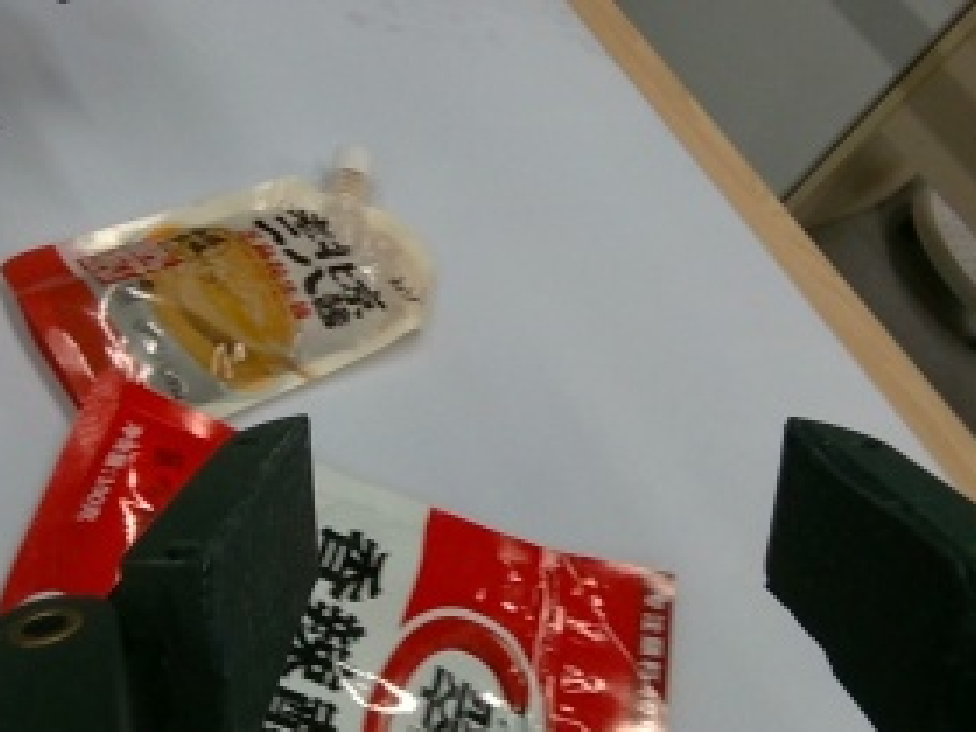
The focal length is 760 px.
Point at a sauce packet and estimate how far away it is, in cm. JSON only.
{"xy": [229, 295], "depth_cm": 28.6}
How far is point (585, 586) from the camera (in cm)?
29.3
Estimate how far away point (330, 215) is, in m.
0.34
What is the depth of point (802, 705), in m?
0.32
